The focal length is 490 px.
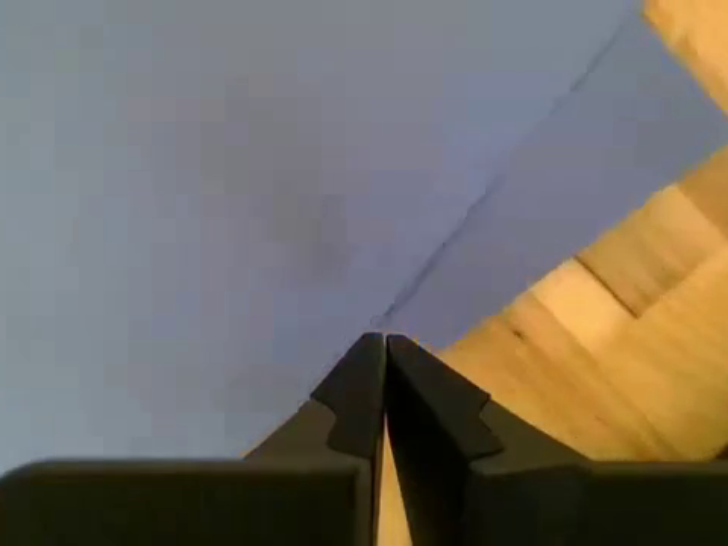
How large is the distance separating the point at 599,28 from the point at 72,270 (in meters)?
0.15

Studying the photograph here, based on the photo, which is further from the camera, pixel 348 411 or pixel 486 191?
pixel 486 191

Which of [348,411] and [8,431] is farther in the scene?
[8,431]

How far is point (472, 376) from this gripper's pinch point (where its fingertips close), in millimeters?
33

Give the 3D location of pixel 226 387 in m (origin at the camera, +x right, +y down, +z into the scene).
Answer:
(-0.038, 0.031, 0.134)

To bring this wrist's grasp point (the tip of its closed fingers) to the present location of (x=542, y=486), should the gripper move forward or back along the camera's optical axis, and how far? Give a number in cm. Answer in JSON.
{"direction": "back", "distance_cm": 6.7}

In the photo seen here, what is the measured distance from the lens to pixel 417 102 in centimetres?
12.4

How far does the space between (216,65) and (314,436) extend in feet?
0.34

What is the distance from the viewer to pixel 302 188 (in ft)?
0.42

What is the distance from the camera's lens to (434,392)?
0.246 ft

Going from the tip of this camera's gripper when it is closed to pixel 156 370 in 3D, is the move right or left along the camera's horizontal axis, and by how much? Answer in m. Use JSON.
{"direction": "left", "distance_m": 0.063}

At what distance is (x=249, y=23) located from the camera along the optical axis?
0.404ft

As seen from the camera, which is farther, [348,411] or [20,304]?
[20,304]

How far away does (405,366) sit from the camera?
0.281 ft

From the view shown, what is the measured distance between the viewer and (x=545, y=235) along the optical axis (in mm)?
127

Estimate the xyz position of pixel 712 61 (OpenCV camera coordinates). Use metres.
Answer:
(0.084, -0.051, 0.122)

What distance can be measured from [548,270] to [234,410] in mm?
91

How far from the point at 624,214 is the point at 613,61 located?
3.7 cm

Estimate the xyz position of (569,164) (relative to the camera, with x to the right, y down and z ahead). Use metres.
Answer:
(0.051, -0.027, 0.124)

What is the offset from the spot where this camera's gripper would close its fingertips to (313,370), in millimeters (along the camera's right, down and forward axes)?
(-19, 7, 23)

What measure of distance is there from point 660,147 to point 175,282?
128mm

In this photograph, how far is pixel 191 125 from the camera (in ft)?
0.41

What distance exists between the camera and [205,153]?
12.7 centimetres

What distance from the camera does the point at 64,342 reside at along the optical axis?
0.442ft

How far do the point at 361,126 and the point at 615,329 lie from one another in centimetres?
8.3
